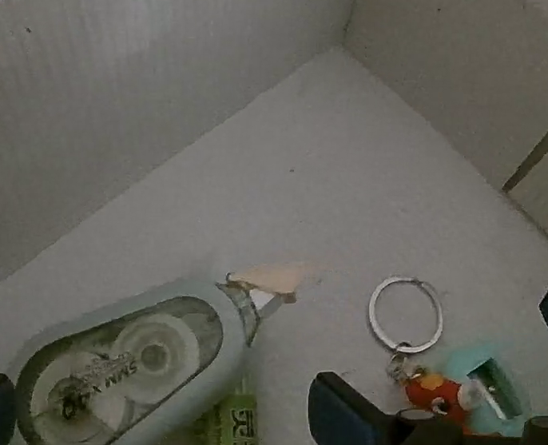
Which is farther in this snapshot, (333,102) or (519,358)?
(333,102)

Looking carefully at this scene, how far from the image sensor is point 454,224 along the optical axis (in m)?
0.245

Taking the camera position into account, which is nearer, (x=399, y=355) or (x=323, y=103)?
(x=399, y=355)

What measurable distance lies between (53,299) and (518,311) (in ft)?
0.609

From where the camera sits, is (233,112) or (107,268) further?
(233,112)

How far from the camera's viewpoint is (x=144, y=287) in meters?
0.208

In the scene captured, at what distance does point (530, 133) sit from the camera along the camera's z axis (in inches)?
9.02

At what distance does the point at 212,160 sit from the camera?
9.38 inches

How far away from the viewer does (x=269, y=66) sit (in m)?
0.248

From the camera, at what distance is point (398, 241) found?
237 millimetres

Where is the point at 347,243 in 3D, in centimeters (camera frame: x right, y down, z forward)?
(2.9, 0.8, 23.3)

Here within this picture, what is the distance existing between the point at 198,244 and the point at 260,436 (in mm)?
74

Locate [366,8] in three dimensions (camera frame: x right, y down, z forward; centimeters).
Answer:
(4.4, -9.5, 25.5)

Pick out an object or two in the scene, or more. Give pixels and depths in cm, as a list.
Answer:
- keychain (430, 388): 19.7 cm
- white cardboard box (26, 125): 16.6 cm
- pale blue correction tape dispenser (118, 384): 17.1 cm
- sharpener (494, 388): 20.6 cm

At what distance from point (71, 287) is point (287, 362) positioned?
8.2 cm

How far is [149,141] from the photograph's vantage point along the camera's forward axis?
8.68 inches

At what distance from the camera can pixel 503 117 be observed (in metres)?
0.235

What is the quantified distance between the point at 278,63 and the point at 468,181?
98mm
